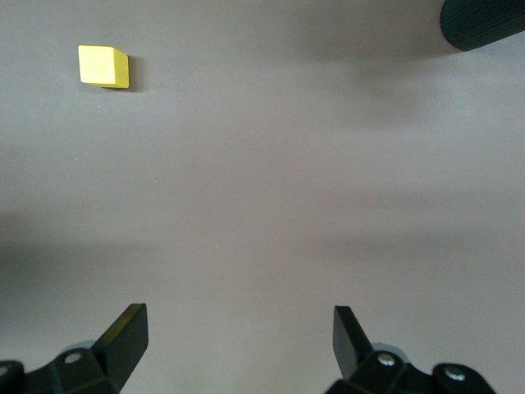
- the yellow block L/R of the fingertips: left
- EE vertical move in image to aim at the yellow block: up
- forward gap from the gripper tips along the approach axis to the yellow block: 11.9 inches
